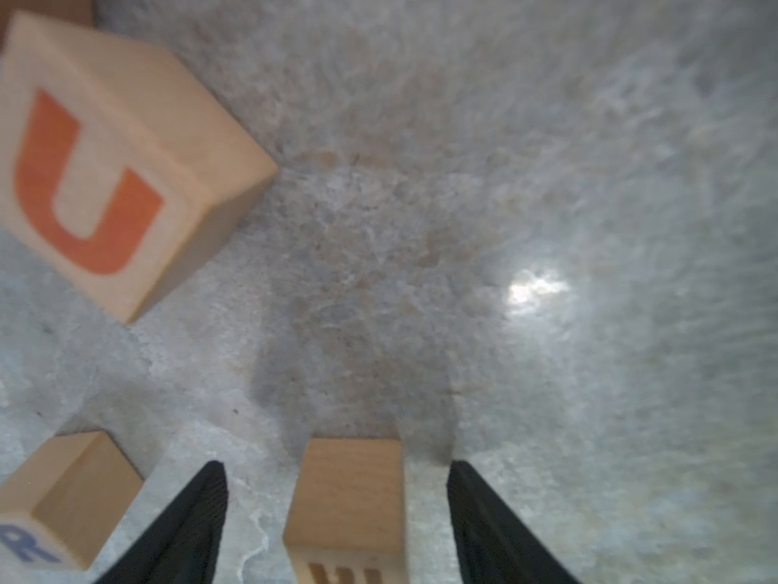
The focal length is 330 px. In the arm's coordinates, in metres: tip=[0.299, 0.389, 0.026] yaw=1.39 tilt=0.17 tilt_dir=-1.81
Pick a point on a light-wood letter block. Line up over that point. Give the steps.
Light-wood letter block: pixel (347, 495)
Spot straight below the gripper: (345, 478)
Error right in the image: about 0.003 m
Error up in the image: about 0.003 m
Image right, in the arm's axes = (cos(yaw), sin(yaw)) = (cos(1.39), sin(1.39)) = (0.180, 0.984)
Image up, in the arm's axes = (-sin(yaw), cos(yaw)) = (-0.984, 0.180)
Move = error right * image right + error up * image up = 0.003 * (0.180, 0.984) + 0.003 * (-0.984, 0.180) = (-0.002, 0.003) m
Target = tip + move = (0.299, 0.389) + (-0.002, 0.003) = (0.297, 0.392) m
Distance to move = sqrt((-0.002)^2 + 0.003^2) = 0.004 m
Lined up to begin with (within 0.02 m)? 0.004 < 0.02, so yes
